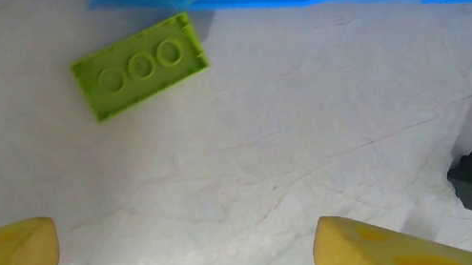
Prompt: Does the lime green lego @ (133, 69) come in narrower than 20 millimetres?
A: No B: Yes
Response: A

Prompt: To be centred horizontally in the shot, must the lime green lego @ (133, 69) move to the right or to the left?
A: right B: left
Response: A

